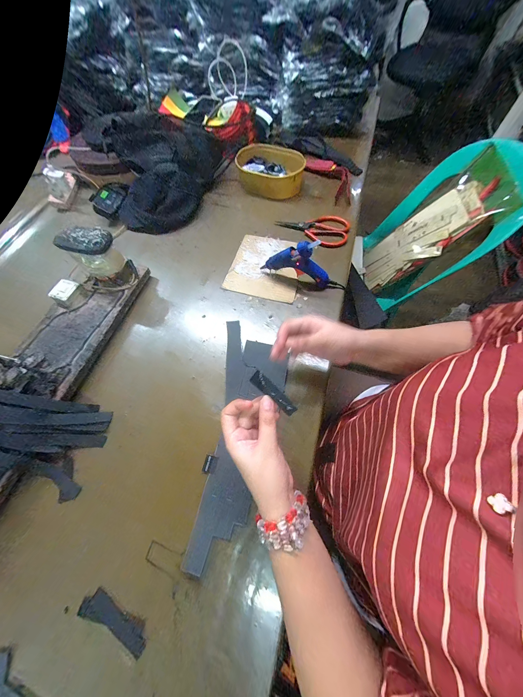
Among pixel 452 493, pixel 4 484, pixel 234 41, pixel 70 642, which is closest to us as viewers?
pixel 452 493

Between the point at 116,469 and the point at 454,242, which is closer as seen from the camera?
the point at 116,469

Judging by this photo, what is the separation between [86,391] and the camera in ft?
1.260

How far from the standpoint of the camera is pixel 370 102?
0.663 meters

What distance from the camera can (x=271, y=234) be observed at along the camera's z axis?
21.53 inches

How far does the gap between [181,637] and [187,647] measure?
0.037ft

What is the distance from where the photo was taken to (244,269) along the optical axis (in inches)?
19.80

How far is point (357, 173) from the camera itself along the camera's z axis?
63.8 centimetres

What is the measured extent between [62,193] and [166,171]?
0.306 m

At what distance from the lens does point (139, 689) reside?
25.2 centimetres

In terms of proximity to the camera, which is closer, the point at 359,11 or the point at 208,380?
the point at 208,380

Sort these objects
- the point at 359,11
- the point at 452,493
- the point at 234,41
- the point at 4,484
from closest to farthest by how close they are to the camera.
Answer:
the point at 452,493 < the point at 4,484 < the point at 359,11 < the point at 234,41

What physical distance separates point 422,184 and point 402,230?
9.26 inches

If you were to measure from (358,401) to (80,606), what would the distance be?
20.17 inches

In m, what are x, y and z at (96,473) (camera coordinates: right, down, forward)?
(-0.258, 0.196, 0.349)

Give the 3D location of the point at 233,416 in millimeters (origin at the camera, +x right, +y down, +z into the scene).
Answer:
(-33, 82, 267)

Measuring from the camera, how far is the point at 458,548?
15.5 centimetres

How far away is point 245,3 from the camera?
1.714ft

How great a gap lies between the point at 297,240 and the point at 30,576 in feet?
2.365

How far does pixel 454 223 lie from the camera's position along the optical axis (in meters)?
0.609

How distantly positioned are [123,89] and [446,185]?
1.118m

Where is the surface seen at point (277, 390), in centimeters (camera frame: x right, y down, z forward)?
(1.9, 4.8, 25.4)

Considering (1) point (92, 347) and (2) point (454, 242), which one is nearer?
(1) point (92, 347)
